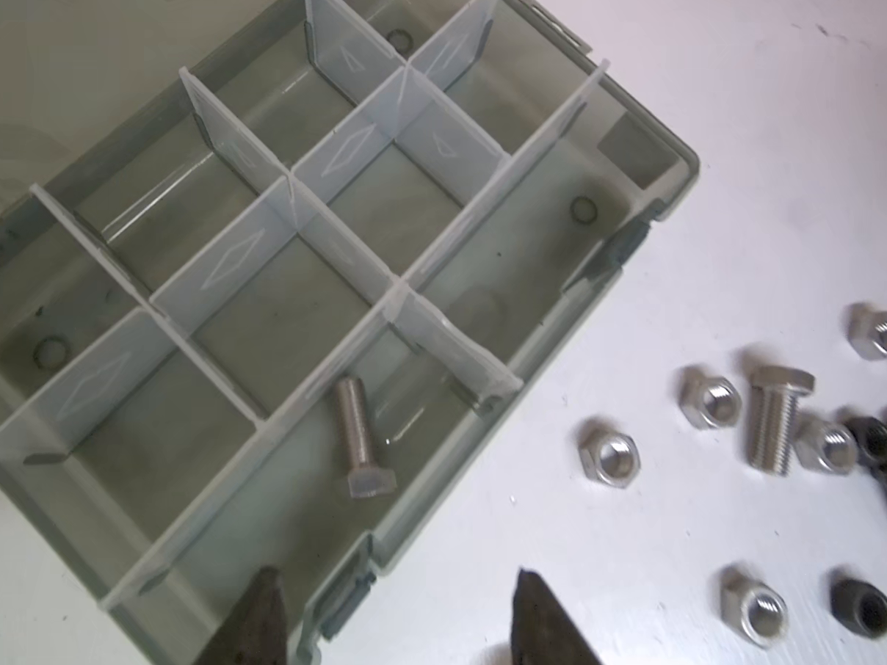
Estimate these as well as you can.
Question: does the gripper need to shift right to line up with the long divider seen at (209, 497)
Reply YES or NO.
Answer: NO.

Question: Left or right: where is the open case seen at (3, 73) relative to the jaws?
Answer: Left.

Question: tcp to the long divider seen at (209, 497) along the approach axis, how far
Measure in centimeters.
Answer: About 6.5 centimeters.

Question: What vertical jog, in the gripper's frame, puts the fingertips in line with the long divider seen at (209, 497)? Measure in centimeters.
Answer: Down by 4.2 centimeters.

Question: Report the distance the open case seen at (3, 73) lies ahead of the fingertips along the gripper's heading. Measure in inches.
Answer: About 8.5 inches.

